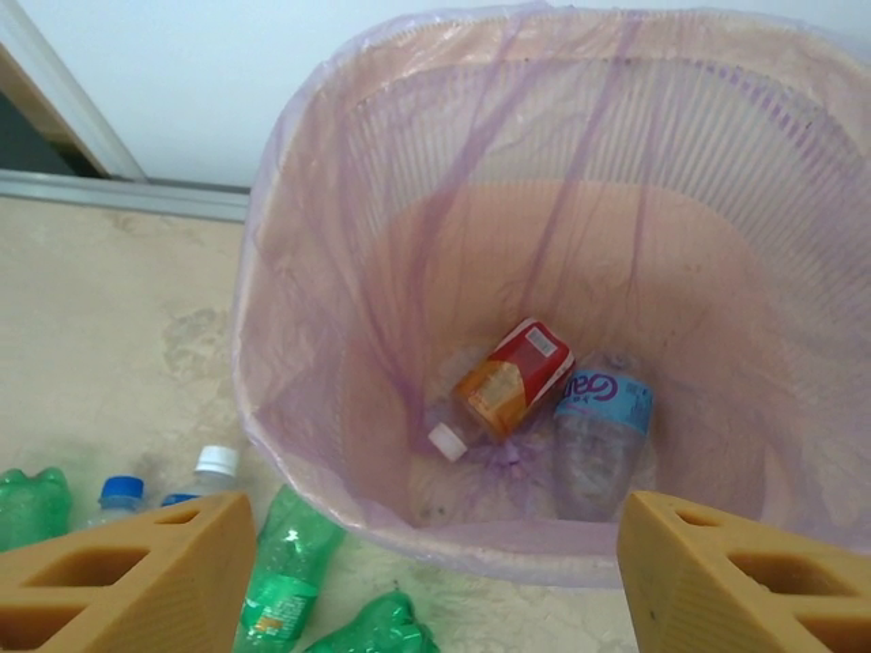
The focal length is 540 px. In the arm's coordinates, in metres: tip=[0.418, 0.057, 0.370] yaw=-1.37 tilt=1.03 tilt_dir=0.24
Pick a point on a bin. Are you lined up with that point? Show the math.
Bin: pixel (259, 286)
Going straight down, the gripper lands at: (450, 562)
Offset right in the image: about -0.068 m
Offset up in the image: about 0.091 m
Image right, in the arm's axes = (cos(yaw), sin(yaw)) = (cos(-1.37), sin(-1.37)) = (0.199, -0.980)
Image up, in the arm's axes = (-sin(yaw), cos(yaw)) = (0.980, 0.199)
Move = offset right * image right + offset up * image up = -0.068 * (0.199, -0.980) + 0.091 * (0.980, 0.199) = (0.076, 0.085) m
Goal = tip + move = (0.418, 0.057) + (0.076, 0.085) = (0.494, 0.142) m
Distance to move = sqrt(0.076^2 + 0.085^2) = 0.114 m
Lined up (within 0.02 m)? 0.114 >= 0.02, so no
